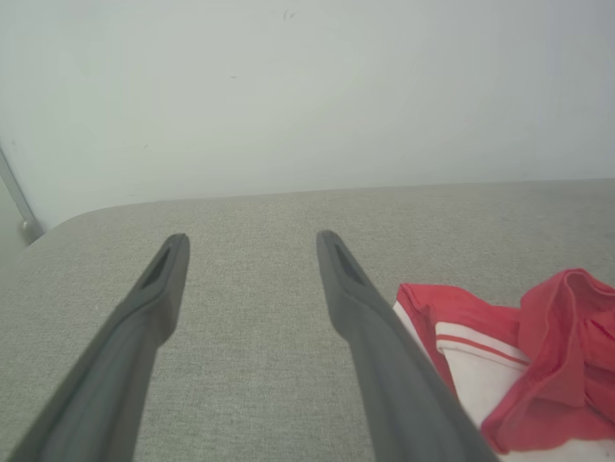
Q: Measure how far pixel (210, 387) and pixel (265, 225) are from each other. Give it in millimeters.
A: 220 mm
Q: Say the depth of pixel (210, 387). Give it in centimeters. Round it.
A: 22 cm
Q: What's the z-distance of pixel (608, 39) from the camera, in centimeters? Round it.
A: 57 cm
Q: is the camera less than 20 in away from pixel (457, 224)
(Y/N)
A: Y
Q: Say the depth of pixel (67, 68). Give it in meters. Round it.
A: 0.55 m
